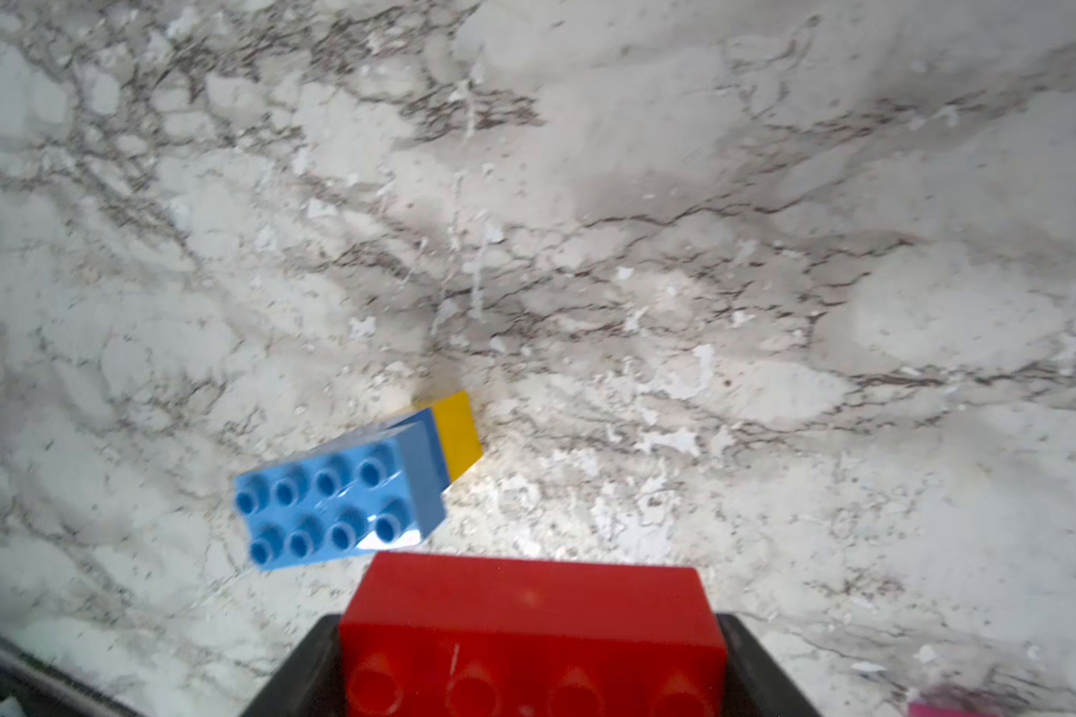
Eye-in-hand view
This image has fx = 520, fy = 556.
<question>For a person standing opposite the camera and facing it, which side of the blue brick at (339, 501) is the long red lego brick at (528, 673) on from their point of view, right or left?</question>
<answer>Left</answer>
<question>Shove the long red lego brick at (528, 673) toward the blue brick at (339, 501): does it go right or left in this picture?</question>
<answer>Left</answer>
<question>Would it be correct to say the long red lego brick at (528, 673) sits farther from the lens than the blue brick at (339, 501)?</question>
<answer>No</answer>
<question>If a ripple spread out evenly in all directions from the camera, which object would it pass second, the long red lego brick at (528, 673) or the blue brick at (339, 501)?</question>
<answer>The blue brick</answer>
